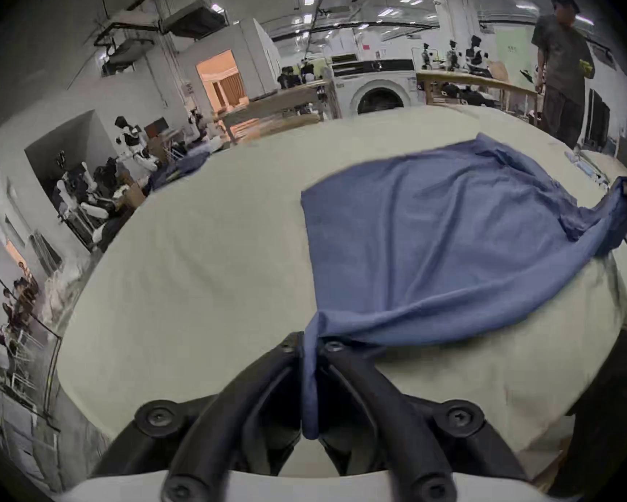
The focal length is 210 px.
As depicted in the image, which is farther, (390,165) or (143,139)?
(143,139)

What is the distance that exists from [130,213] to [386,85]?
3.01m

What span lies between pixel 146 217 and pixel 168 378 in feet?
1.99

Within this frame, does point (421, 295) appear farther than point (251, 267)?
No

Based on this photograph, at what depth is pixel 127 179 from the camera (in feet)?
9.87

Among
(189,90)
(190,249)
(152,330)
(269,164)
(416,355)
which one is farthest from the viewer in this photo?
(189,90)

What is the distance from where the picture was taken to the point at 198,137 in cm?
282.6

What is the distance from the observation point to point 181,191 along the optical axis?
61.8 centimetres

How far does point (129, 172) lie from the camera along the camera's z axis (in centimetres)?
306.5

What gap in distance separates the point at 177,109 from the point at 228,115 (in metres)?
4.89

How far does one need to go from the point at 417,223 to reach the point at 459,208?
8.2 centimetres

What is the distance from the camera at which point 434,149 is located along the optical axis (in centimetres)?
39.6

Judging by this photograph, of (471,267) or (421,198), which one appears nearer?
(471,267)

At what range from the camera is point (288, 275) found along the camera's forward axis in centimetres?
27.3

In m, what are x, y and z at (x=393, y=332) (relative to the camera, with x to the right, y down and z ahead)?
(0.062, 0.062, 0.144)

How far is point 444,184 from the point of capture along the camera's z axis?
0.30 meters

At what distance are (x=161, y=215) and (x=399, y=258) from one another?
66.5cm

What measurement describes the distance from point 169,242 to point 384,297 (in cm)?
46.0

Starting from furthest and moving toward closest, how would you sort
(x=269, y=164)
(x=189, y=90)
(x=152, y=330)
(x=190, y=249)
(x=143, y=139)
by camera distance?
(x=189, y=90) → (x=143, y=139) → (x=269, y=164) → (x=190, y=249) → (x=152, y=330)

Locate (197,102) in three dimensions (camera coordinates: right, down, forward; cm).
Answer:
(-332.1, -427.5, 429.8)

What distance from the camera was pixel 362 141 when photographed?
21.74 inches

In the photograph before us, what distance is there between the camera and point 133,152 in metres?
2.24

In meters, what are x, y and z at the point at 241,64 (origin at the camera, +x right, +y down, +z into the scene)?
(-1.897, -5.037, 3.831)
